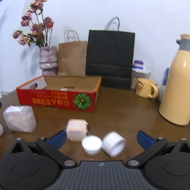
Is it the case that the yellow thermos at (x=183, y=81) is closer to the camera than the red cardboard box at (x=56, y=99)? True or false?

true

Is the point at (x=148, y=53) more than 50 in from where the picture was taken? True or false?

false

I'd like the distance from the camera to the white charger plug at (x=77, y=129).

0.222 m

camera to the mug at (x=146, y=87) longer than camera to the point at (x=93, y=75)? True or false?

false

